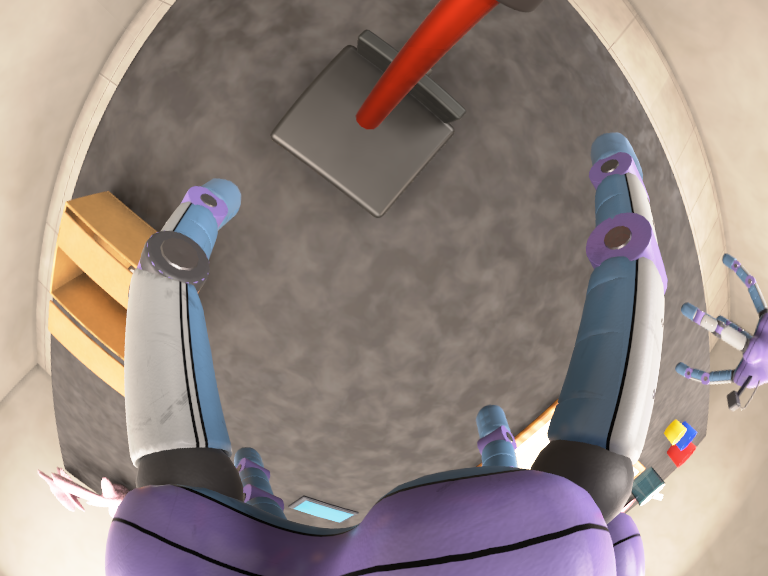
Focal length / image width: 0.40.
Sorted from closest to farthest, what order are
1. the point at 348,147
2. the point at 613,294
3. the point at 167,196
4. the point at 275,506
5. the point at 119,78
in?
the point at 613,294, the point at 275,506, the point at 348,147, the point at 167,196, the point at 119,78

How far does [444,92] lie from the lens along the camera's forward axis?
9.79 inches

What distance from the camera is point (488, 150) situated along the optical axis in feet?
1.19

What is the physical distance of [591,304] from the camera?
63mm

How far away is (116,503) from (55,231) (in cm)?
132.3

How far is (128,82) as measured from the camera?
0.26 meters

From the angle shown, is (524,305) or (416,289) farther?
(524,305)

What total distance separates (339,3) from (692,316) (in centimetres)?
66.4

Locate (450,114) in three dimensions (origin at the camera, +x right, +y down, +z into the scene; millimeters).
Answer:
(65, -169, 262)

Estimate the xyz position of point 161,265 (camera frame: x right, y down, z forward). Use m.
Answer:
(-0.059, -0.006, 0.066)

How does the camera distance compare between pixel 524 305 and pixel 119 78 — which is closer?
pixel 524 305

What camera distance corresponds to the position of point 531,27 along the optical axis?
29.2cm

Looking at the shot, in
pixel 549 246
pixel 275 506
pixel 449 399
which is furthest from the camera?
pixel 449 399

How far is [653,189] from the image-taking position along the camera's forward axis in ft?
1.34

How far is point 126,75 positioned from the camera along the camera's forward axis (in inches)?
9.88

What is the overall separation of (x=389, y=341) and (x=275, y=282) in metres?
0.19

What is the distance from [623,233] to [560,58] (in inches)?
17.90

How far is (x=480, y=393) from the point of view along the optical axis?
20.80 inches

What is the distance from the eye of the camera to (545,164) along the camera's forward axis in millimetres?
377

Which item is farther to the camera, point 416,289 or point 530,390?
point 530,390

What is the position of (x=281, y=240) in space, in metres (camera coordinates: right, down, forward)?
(-0.133, -0.062, 0.382)

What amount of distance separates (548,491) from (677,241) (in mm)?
786

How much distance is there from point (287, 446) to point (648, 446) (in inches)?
56.40
